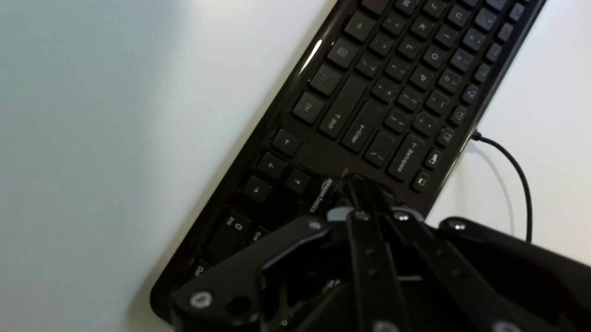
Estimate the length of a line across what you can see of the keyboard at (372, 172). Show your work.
Actual size ≈ 13.5 cm
Opposite edges: (270, 106), (429, 208)
Size in pixels = √((429 − 270)² + (208 − 106)²) = 189 px
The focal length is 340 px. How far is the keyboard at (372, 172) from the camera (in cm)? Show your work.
Distance from the camera = focal length × actual size / size in pixels = 340 × 13.5 / 189 = 24.3 cm
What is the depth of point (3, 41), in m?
0.23
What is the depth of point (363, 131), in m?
0.24
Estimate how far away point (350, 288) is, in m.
0.09
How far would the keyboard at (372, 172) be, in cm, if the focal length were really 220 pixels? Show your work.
Distance from the camera = focal length × actual size / size in pixels = 220 × 13.5 / 189 = 15.7 cm
